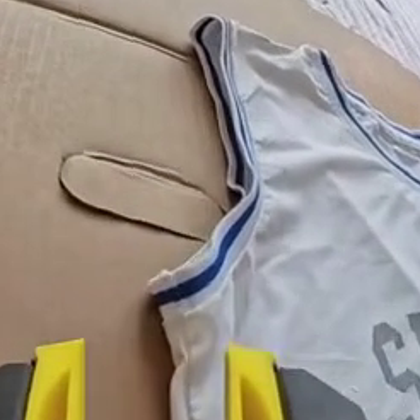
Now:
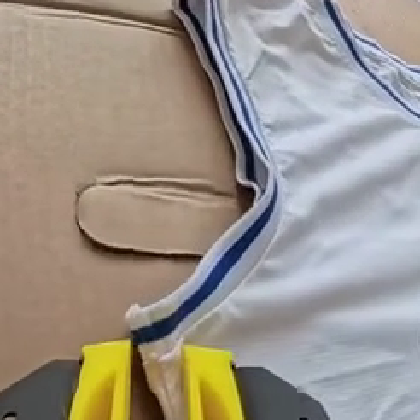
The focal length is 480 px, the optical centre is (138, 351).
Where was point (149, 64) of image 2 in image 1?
[148, 74]
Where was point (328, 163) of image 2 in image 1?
[306, 183]
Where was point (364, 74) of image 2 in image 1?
[349, 121]
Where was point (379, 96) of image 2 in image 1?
[360, 141]
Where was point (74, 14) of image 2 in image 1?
[90, 24]
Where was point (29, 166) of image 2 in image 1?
[31, 131]
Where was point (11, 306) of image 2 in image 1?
out of view
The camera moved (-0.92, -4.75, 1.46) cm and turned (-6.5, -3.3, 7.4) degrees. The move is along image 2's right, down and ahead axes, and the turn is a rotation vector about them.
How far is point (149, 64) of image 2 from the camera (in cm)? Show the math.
Same point in image 1: (148, 74)
Lens distortion: too large to triangulate
Estimated depth ≈ 24.5 cm
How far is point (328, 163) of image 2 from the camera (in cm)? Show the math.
Same point in image 1: (306, 183)
Lens distortion: too large to triangulate
Estimated depth ≈ 26.3 cm
